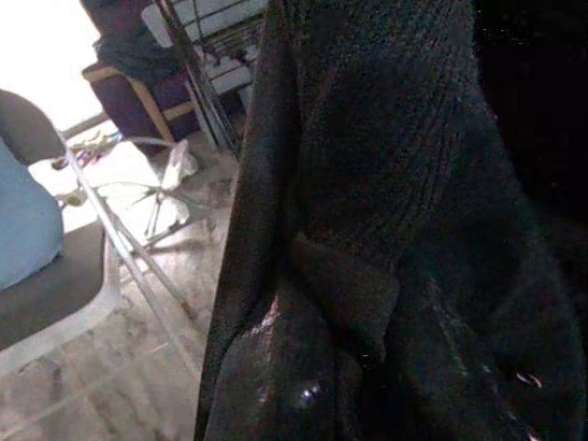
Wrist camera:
Q: How far is the spot at pixel [282, 241] to the spot at pixel [163, 435] (m)? Leave out the unit.
A: 1.019
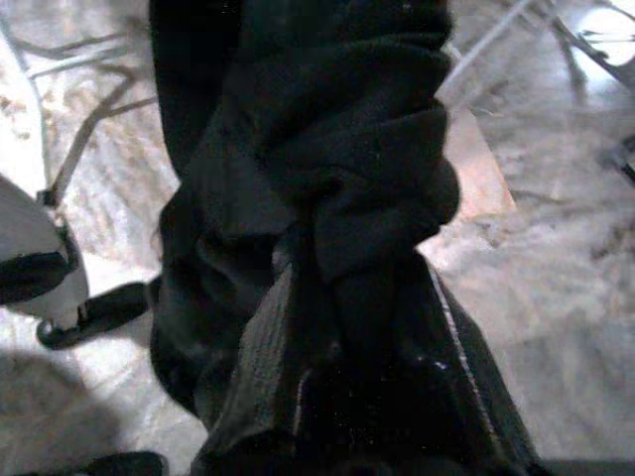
Q: How far is the spot at pixel [112, 144] to the spot at pixel [309, 78] (m)? Leave out the unit.
A: 0.912
